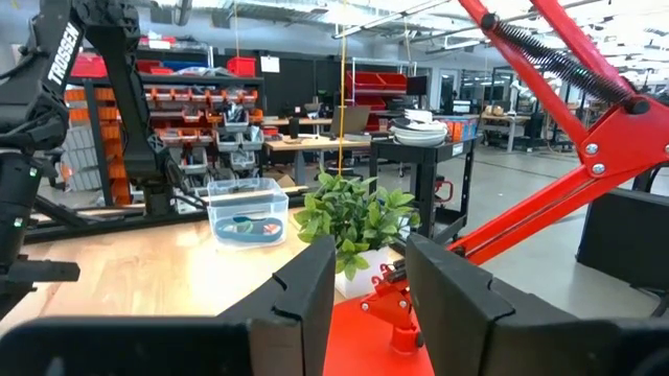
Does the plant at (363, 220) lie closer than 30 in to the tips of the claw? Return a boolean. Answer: true
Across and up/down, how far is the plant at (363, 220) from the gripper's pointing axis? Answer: 0.8 in to the right, 4.6 in down
